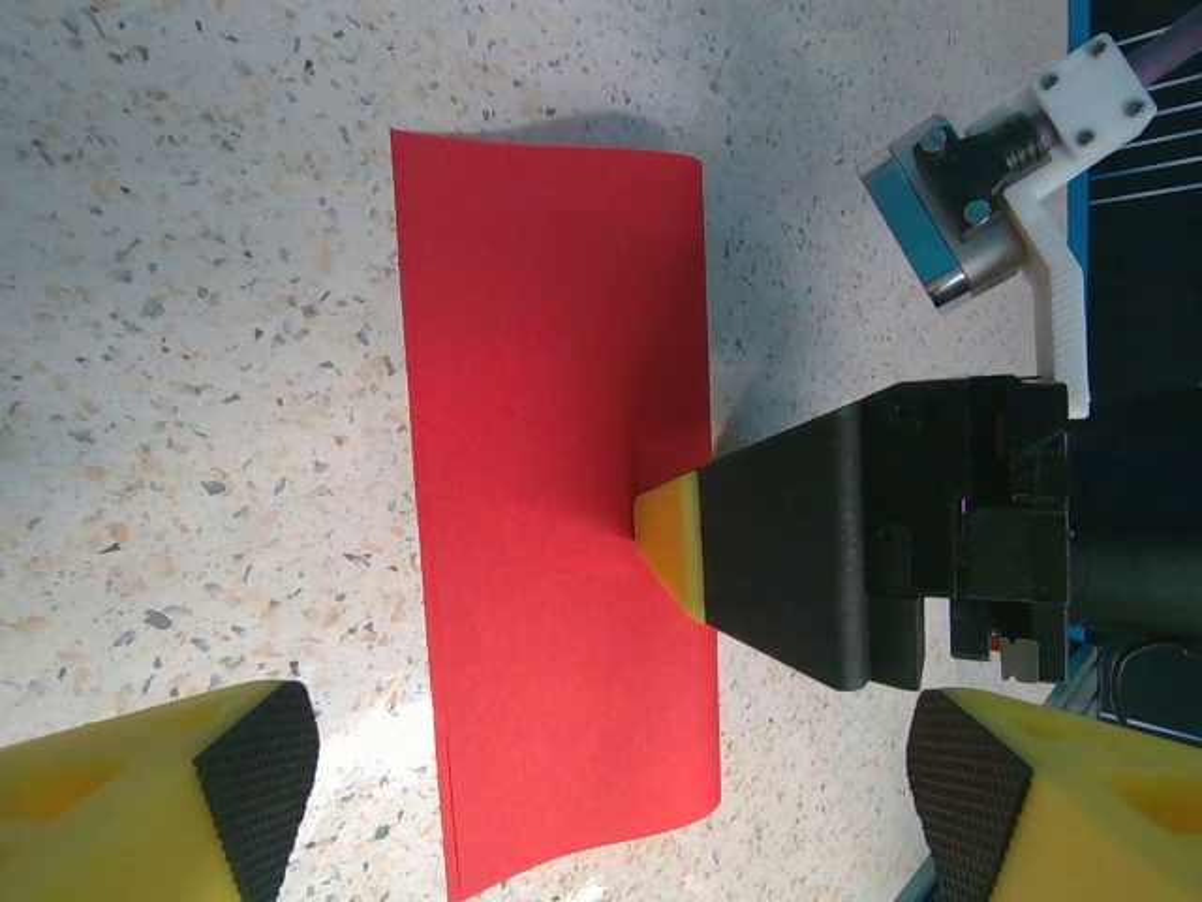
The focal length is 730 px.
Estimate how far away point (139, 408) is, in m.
0.133
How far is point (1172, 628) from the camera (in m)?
0.155
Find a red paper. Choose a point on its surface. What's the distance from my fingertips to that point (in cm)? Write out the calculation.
Where the fingertips would meet: at (610, 718), depth ≈ 9.3 cm
Red paper: at (553, 262), depth ≈ 19.3 cm
Forward = object depth − fingertip depth = 19.3 − 9.3 = 10.0 cm
Right of the fingertips ≈ -1.4 cm
Down from the fingertips ≈ -8.4 cm
Total distance = √(forward² + right² + down²) = √(10.0² + (-1.4)² + (-8.4)²) = 13.1 cm
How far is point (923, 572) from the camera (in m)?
0.149
